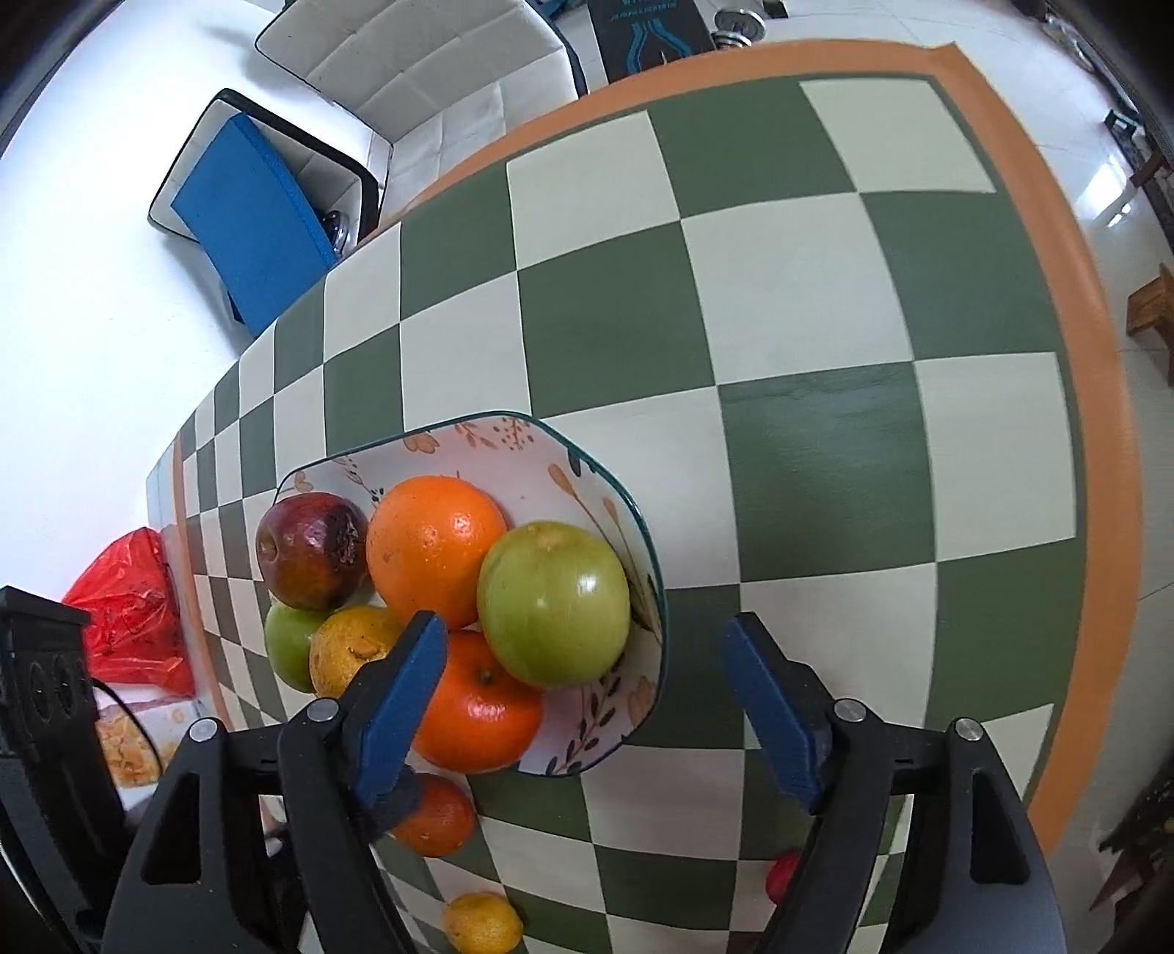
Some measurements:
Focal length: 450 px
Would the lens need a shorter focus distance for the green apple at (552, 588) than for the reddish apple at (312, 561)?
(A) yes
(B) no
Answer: A
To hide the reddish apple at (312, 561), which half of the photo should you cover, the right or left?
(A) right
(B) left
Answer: B
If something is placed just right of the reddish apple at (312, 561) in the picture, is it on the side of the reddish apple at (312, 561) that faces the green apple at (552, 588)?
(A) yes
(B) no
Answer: A
